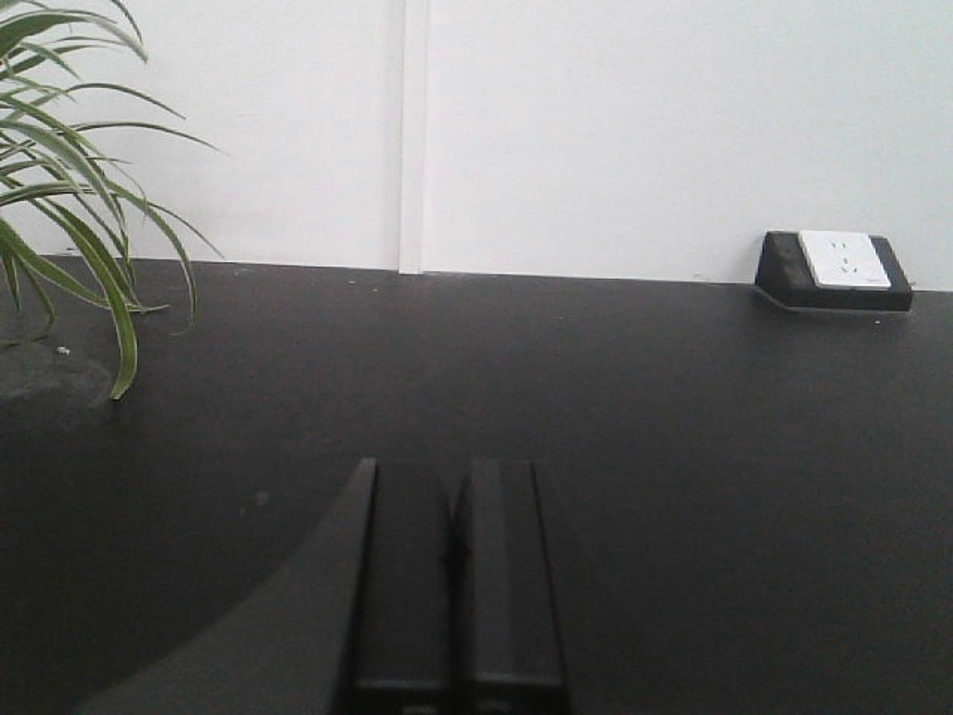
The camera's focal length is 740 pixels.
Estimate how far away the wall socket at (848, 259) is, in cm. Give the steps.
Real span ≈ 8.6 cm
Edge pixels: (807, 259), (879, 259)
Span in pixels = 879 - 807 = 72 px
Distance from the camera = focal length * real span / span in pixels = 740 * 8.6 / 72 = 88.4 cm
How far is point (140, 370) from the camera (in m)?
0.59
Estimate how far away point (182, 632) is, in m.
0.33
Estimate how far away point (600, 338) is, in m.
0.71
